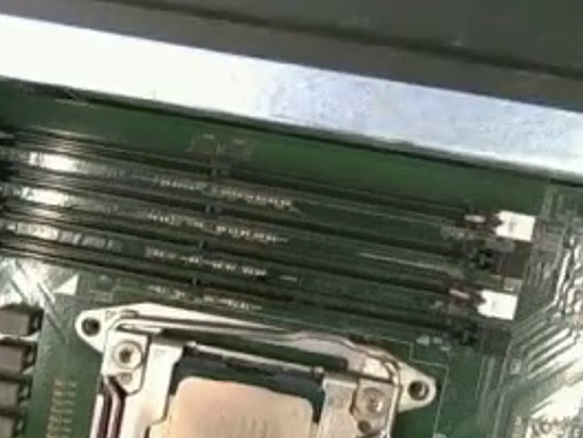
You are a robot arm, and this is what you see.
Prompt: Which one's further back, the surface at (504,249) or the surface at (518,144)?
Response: surface at (504,249)

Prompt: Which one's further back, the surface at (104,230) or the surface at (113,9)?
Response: surface at (104,230)

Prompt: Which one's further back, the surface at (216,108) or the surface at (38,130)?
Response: surface at (38,130)

